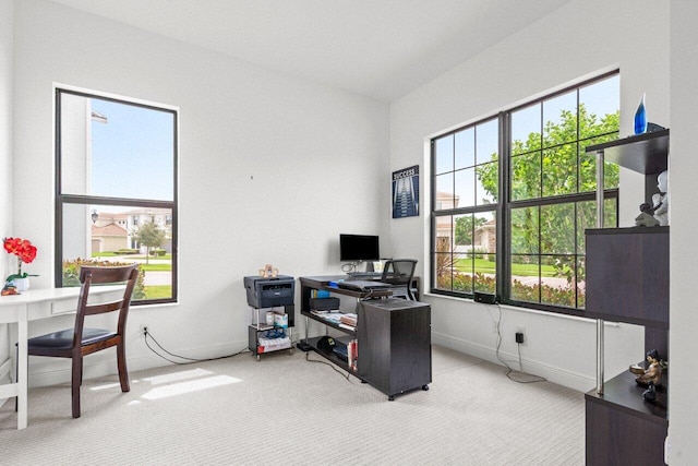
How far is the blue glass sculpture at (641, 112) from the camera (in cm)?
137.7
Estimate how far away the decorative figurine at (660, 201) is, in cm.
138.4
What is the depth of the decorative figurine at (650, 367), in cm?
144.5
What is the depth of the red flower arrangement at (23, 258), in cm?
255.5
